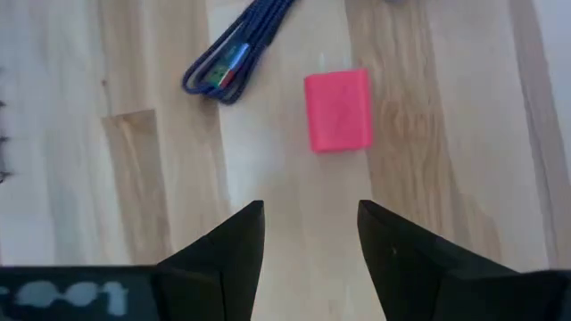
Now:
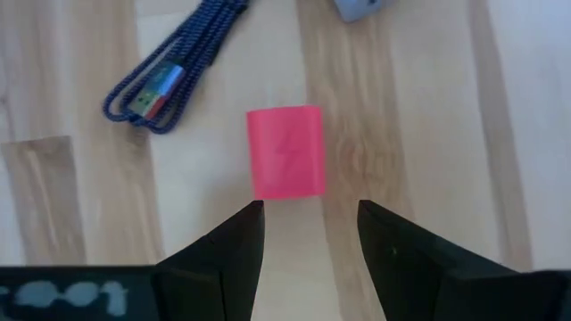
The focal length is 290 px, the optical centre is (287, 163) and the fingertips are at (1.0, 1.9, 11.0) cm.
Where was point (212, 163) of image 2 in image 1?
[272, 128]
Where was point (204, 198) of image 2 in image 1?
[265, 159]
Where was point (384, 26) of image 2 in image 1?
[423, 2]
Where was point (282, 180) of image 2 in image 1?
[335, 136]
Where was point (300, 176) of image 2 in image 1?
[350, 132]
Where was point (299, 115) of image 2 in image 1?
[350, 79]
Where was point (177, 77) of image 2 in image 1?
[244, 52]
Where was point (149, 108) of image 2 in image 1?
[223, 78]
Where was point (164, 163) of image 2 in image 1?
[231, 130]
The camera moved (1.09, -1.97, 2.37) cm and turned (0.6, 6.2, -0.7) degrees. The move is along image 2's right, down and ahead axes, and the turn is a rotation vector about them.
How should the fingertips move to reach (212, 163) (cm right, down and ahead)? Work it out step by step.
In image 1: (272, 128)
Lens distortion: small
Without the rotation = (272, 128) rotated by (-0.6, -6.2, 0.7) degrees = (241, 130)
Parallax in y = 130 - 163 = -33 px
Pixels from centre = 130 - 163 = -33 px
Depth = (focal length * move down - pixels from centre * move ahead) / parallax = (290 * (-1.97) - (-33) * 2.37) / (-33) = (-571.3 - (-78.21)) / (-33) = -493.09 / (-33) = 14.9 cm
Right of the camera = (x - centre x) * depth / focal length = (212 - 287) * 14.9 / 290 = -3.9 cm
Down from the camera = (y - centre y) * depth / focal length = (163 - 163) * 14.9 / 290 = 0.0 cm
From the fingertips = (right, down, depth) - fingertips = (-3.9, 0.0, 14.9) - (1.0, 1.9, 11.0) = (-4.9, -1.9, 3.9) cm
Between the fingers? no
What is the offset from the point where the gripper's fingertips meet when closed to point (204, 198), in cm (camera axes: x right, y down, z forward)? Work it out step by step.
In image 1: (265, 159)
Lens distortion: small
Without the rotation = (265, 159) rotated by (-0.6, -6.2, 0.7) degrees = (233, 162)
Parallax in y = 162 - 198 = -36 px
Pixels from centre = 162 - 163 = -1 px
Depth = (focal length * move down - pixels from centre * move ahead) / parallax = (290 * (-1.97) - (-1) * 2.37) / (-36) = (-571.3 - (-2.37)) / (-36) = -568.93 / (-36) = 15.8 cm
Right of the camera = (x - centre x) * depth / focal length = (204 - 287) * 15.8 / 290 = -4.5 cm
Down from the camera = (y - centre y) * depth / focal length = (198 - 163) * 15.8 / 290 = 1.9 cm
From the fingertips = (right, down, depth) - fingertips = (-4.5, 1.9, 15.8) - (1.0, 1.9, 11.0) = (-5.5, 0.0, 4.8) cm
Between the fingers? no
